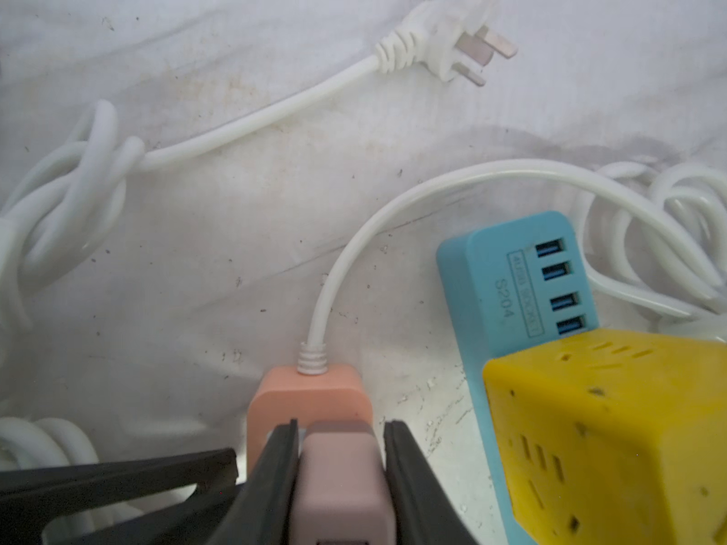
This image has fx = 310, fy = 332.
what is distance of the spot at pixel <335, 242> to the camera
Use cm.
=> 15.3 centimetres or so.
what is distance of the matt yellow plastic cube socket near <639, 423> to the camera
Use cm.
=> 7.4 centimetres or so.
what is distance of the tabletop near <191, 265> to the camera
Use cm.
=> 14.1 centimetres or so.
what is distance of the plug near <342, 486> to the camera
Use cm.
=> 7.3 centimetres or so.
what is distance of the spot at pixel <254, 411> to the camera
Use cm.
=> 11.7 centimetres or so.
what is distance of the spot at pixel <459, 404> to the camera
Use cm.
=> 16.0 centimetres or so.
